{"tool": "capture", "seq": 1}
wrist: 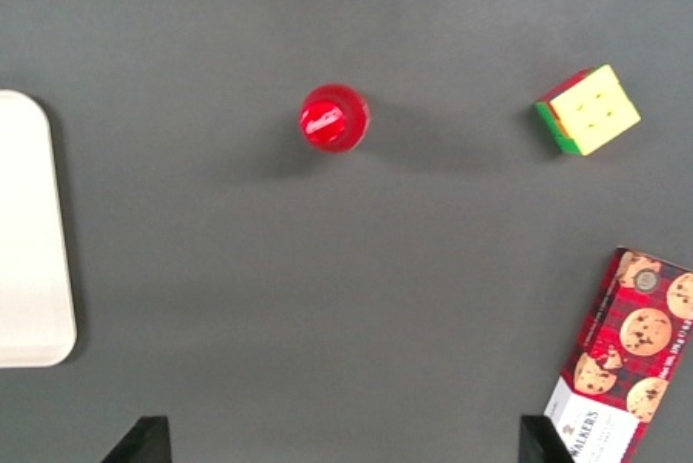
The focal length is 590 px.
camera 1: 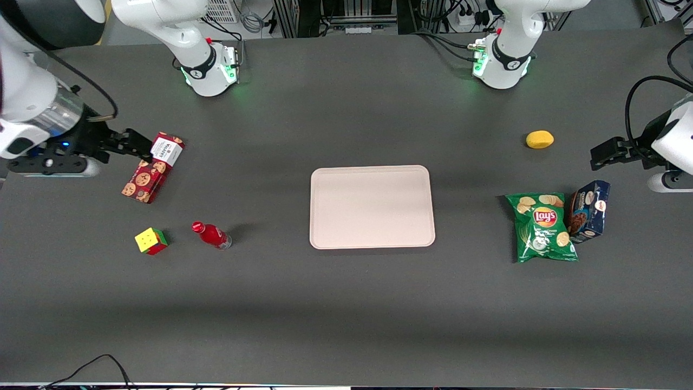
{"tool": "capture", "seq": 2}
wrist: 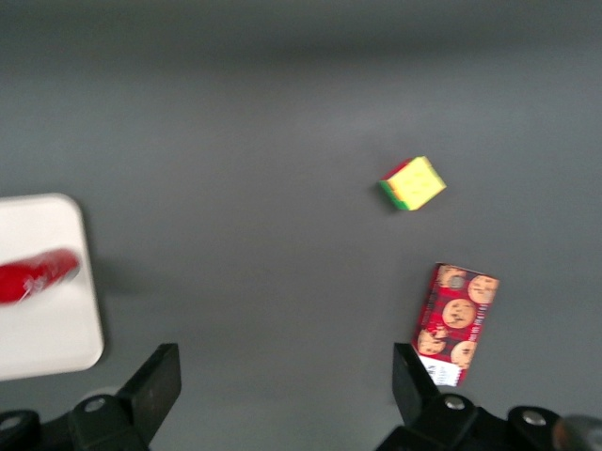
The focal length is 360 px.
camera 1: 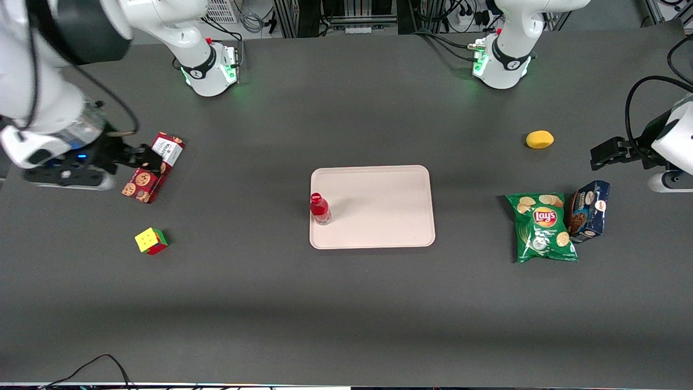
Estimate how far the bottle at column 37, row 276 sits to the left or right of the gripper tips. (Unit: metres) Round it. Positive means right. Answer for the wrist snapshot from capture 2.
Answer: -0.33
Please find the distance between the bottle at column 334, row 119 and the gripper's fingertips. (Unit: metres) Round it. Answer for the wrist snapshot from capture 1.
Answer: 0.25
